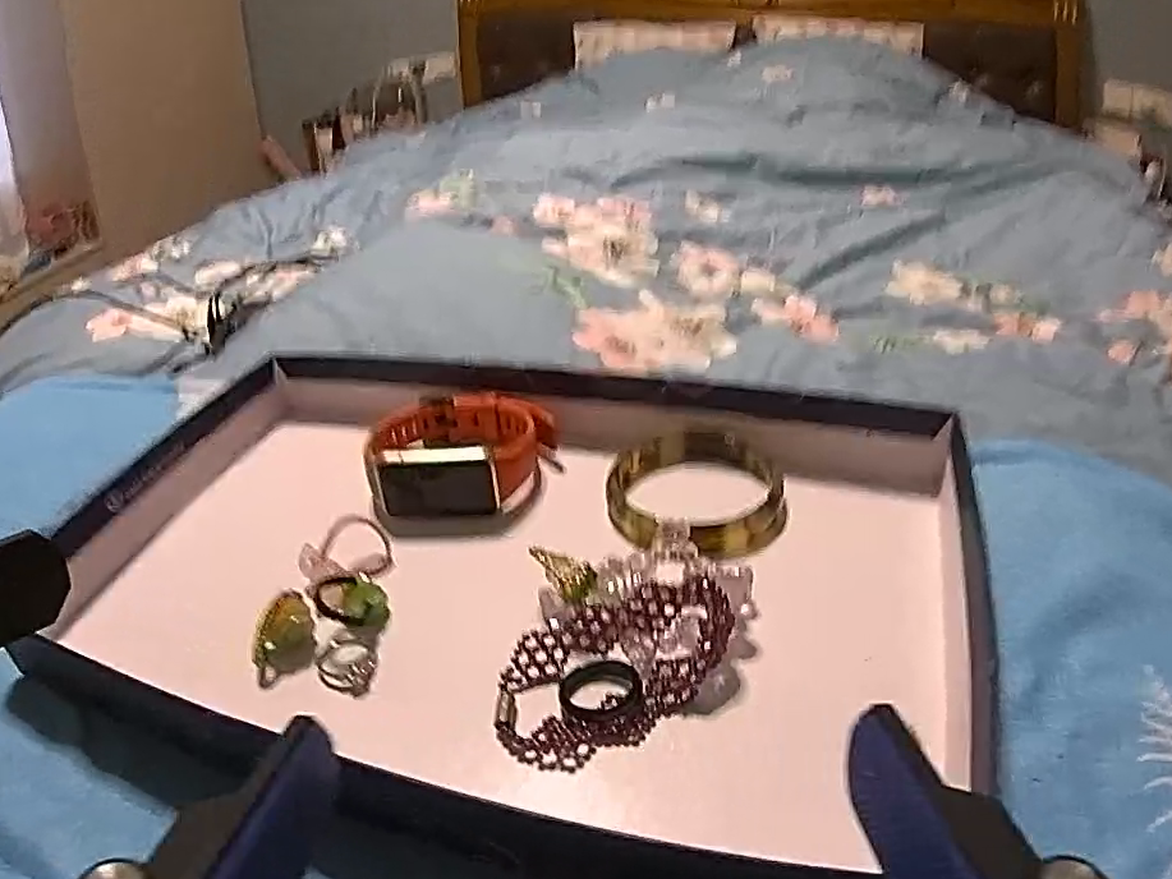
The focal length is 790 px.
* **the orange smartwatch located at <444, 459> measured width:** 6.7 cm
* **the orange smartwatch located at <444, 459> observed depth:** 26.4 cm
